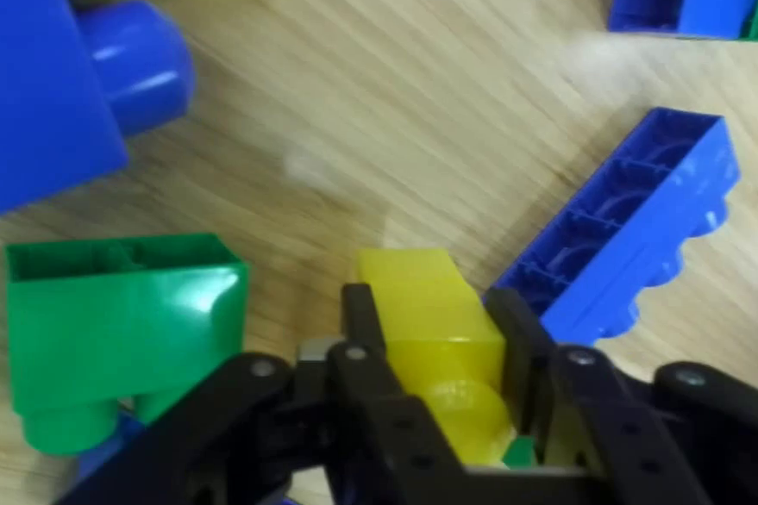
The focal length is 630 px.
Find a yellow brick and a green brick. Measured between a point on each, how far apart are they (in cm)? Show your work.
Yellow brick: pixel (432, 318), depth ≈ 15.4 cm
Green brick: pixel (127, 327), depth ≈ 16.7 cm
Offset across the image ≈ 7.8 cm
Depth offset = 16.7 − 15.4 = 1.3 cm
Total distance = √(offset across the image² + depth offset²) = √(7.8² + 1.3²) = 7.9 cm
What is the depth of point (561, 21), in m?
0.242
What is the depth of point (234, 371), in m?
0.117
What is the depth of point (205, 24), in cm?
18.2
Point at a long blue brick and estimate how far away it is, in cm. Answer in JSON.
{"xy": [635, 223], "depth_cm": 25.0}
